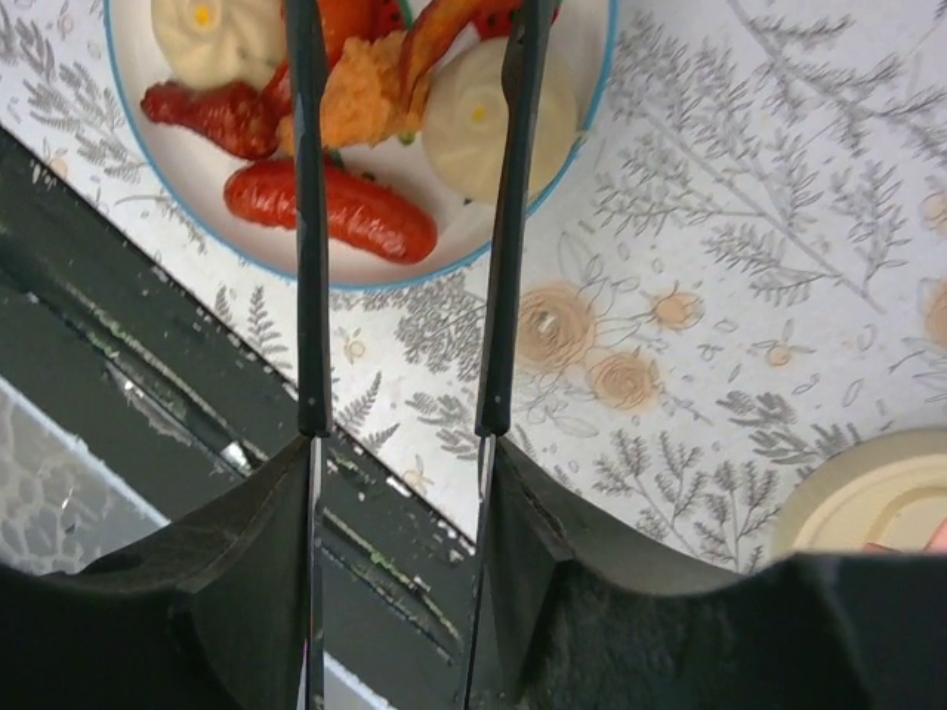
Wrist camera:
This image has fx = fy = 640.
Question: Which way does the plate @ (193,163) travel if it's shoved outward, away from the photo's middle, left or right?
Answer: left

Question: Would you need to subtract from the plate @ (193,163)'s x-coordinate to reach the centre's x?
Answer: no

